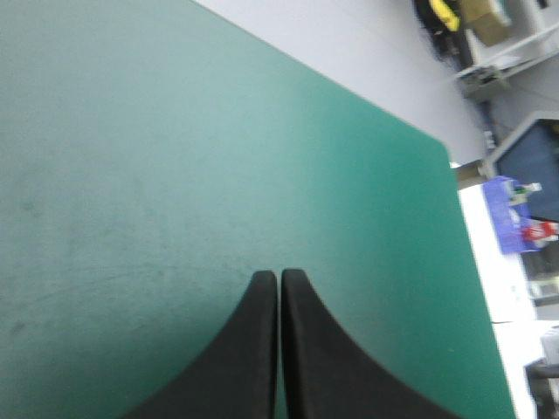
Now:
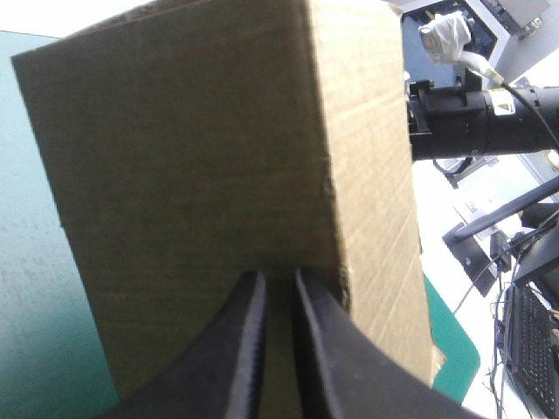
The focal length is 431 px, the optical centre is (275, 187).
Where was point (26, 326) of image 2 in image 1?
hidden
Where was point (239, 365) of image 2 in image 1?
on the gripper
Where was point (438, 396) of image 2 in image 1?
on the gripper
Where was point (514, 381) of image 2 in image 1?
out of view
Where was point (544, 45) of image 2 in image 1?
out of view
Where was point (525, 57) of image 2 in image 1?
out of view
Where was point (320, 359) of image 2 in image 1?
on the gripper
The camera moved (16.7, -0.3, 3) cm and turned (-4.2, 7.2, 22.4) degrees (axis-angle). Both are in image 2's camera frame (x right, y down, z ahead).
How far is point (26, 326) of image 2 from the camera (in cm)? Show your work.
In image 1: hidden, so can't triangulate
Depth ≈ 36.9 cm
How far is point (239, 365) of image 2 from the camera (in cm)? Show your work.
In image 1: it moves with the camera, so can't triangulate
Depth ≈ 7.3 cm
